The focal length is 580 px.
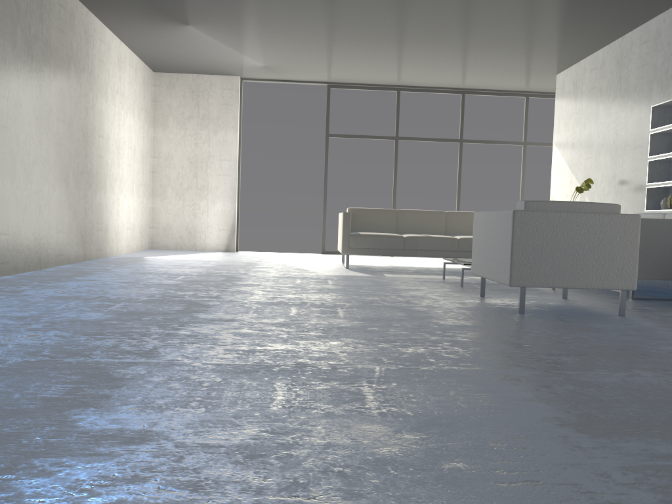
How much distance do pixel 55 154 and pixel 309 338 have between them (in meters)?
3.77

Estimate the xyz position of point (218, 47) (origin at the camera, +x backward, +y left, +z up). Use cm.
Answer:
(-689, 139, 242)

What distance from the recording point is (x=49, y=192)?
5.03 metres

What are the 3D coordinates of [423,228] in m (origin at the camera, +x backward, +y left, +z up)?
(-6.69, -1.01, 0.28)

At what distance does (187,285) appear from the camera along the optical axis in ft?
13.6

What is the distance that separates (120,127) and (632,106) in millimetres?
5576

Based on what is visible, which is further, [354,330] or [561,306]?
[561,306]

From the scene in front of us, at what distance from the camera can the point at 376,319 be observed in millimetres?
2963

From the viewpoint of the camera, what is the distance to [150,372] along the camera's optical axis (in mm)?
1829

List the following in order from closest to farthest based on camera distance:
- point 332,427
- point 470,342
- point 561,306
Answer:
point 332,427, point 470,342, point 561,306

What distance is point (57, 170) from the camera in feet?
17.0

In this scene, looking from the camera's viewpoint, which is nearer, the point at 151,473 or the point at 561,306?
the point at 151,473

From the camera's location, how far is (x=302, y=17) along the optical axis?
5.77 m

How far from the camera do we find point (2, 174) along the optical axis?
425 centimetres

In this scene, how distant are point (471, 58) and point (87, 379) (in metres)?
6.35

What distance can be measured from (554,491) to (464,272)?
17.1ft

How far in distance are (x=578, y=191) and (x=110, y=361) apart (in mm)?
5304

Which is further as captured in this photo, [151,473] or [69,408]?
[69,408]

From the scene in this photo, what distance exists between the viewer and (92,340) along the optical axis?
2.25 m

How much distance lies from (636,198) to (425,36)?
2.71 m

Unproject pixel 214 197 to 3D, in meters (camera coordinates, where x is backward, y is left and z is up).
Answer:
(-8.33, 1.74, 0.78)

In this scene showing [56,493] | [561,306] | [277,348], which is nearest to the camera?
[56,493]

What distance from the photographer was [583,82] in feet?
22.5
